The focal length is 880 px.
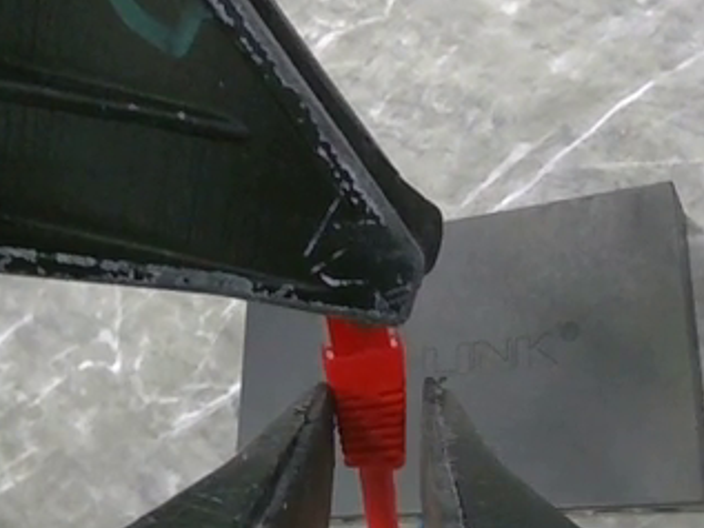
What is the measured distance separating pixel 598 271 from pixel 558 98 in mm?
86

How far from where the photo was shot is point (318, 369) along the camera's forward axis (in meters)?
0.307

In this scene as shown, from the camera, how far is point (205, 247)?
0.128 metres

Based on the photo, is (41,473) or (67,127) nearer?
(67,127)

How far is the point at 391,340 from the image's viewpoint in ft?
0.469

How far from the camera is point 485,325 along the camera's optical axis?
0.282 metres

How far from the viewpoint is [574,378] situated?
26.2cm

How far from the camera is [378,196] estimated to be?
12.8cm

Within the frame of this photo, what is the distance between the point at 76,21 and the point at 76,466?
0.983ft

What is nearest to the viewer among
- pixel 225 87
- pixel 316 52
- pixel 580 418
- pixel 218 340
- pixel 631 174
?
pixel 225 87

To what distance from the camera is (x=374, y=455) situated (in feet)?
0.470

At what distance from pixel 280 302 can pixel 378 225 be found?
0.019 m

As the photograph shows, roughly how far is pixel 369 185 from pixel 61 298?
32.5cm

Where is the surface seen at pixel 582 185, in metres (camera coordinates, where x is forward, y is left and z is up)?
(0.310, -0.083, 0.028)

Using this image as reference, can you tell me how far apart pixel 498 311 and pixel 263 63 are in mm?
178

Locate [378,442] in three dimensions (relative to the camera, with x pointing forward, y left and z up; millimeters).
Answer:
(143, -4, -29)

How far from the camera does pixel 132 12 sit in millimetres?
118

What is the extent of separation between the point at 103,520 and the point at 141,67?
287mm

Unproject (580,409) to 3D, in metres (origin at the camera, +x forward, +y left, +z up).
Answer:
(0.258, -0.069, -0.044)

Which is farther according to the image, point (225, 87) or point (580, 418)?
point (580, 418)

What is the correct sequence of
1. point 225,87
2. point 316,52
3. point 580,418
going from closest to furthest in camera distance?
1. point 225,87
2. point 580,418
3. point 316,52

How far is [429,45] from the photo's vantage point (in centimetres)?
36.5
